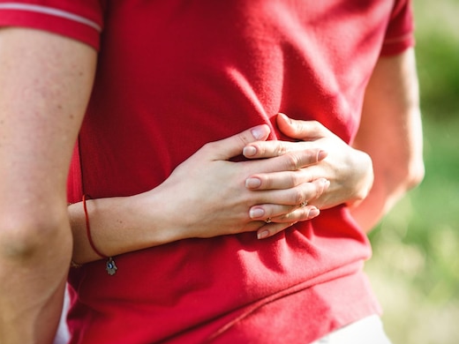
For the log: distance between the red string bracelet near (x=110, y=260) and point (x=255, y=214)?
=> 12.9 centimetres
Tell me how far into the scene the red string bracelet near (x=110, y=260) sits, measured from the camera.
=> 85.1 centimetres
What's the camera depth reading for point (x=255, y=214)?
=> 82.9 centimetres
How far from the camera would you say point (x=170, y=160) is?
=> 81.4 centimetres
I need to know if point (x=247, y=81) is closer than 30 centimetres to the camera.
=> no
